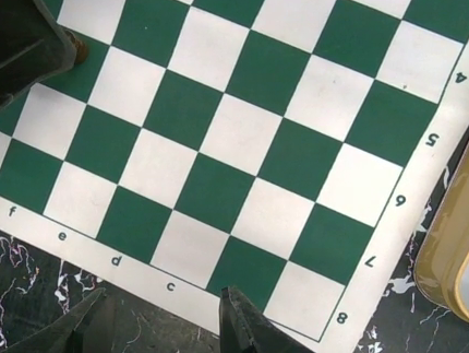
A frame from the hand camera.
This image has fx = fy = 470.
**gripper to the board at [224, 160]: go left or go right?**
To grasp the board at [224, 160], the jaws have to slide right.

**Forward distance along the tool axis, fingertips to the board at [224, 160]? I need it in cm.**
Along where the gripper points, the separation between its tips and the board at [224, 160] is 13.3 centimetres.

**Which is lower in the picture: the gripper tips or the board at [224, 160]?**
The gripper tips are lower in the picture.

